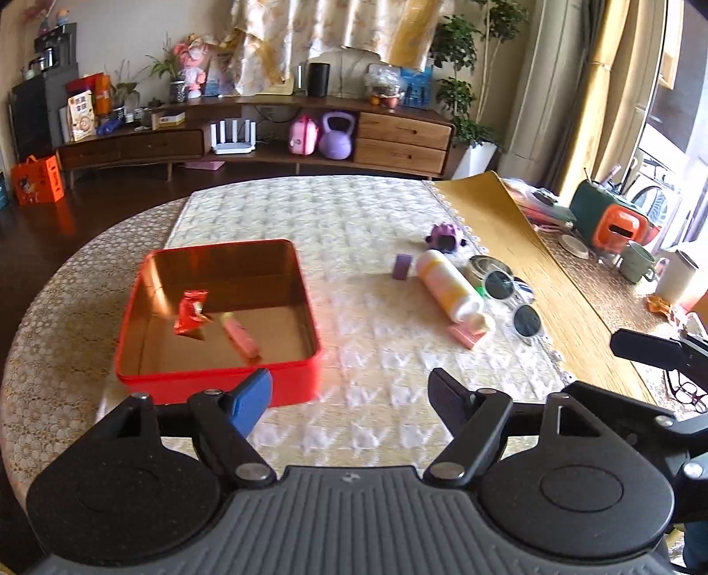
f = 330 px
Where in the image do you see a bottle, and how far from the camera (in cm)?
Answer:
(449, 290), 39 cm
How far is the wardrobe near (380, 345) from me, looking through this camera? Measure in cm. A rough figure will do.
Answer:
No wardrobe in view.
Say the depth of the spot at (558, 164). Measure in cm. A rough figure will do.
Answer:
Roughly 150 cm.
